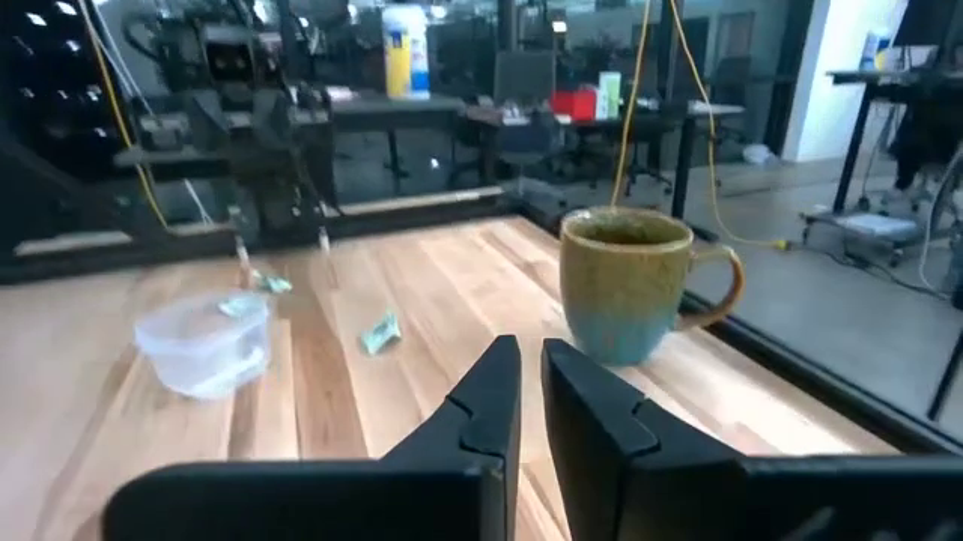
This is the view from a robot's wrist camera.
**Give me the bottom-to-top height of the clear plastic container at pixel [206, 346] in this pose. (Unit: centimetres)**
5.4

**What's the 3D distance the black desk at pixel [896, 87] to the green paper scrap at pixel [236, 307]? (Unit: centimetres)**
366.6

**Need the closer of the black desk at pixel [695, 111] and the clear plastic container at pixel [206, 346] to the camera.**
clear plastic container

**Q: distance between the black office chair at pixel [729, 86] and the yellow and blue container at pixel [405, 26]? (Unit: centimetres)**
417.1

